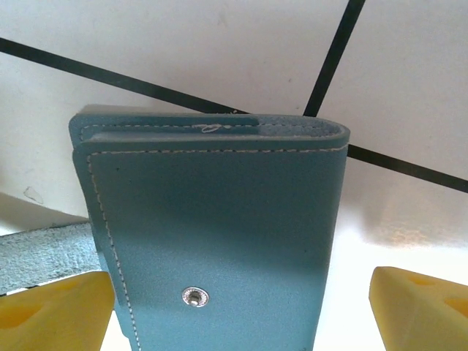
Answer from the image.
In a mirror-image copy of the picture, is the dark strip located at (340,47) farther left than the wallet? Answer: Yes.
To start with the rightmost of the two items in the image, which should the arm pick up, the dark strip or the wallet? Answer: The dark strip.
